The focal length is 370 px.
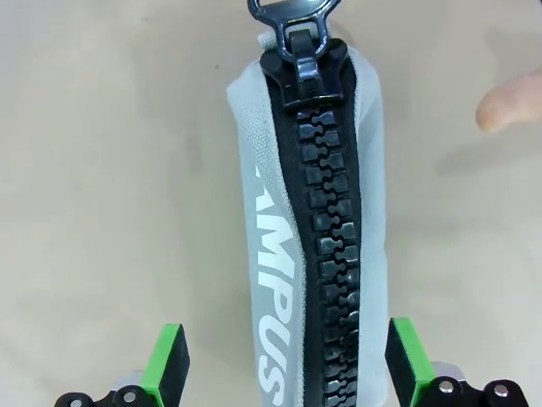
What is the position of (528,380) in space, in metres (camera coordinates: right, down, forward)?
(0.199, 0.135, 0.218)

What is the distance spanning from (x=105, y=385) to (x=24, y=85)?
237 mm

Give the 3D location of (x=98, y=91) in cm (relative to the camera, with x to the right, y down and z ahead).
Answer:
(-11.2, -7.4, 21.9)

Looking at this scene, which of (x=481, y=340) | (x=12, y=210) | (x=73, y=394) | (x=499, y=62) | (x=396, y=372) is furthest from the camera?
(x=12, y=210)

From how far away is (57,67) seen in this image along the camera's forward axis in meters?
0.220

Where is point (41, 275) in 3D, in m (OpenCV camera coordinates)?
(-0.173, 0.052, 0.243)

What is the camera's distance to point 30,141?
9.03 inches

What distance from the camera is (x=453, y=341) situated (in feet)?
0.720

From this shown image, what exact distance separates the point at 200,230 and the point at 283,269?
0.067 m

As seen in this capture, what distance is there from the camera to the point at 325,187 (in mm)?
123

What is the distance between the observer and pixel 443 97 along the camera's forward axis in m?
0.199

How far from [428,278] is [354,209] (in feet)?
0.402

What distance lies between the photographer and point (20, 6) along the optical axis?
8.51 inches

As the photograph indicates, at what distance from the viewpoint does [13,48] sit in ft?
0.726

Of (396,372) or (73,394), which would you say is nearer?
(73,394)

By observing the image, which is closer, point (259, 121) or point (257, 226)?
point (259, 121)

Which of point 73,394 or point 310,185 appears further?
point 310,185

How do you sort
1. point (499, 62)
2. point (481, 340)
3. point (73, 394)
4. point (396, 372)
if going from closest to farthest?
point (73, 394) < point (396, 372) < point (499, 62) < point (481, 340)

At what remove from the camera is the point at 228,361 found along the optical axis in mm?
237

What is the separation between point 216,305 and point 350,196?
14.1cm

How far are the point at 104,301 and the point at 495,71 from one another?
298 millimetres

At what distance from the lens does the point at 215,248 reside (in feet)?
0.742

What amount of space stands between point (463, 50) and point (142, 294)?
25.6 centimetres
